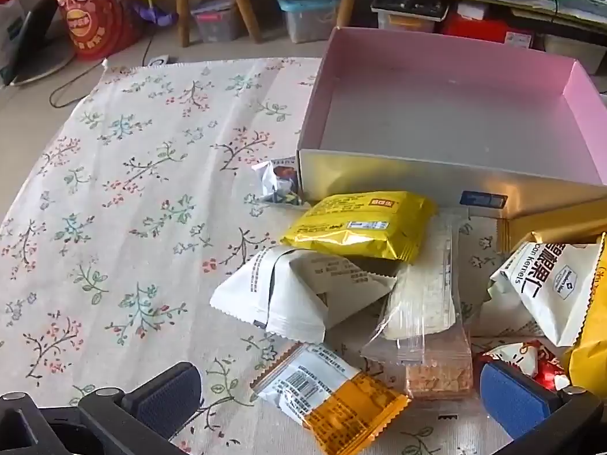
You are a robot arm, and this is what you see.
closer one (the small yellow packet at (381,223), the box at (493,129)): The small yellow packet
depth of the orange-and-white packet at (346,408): 20.9 cm
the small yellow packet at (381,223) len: 7.7 cm
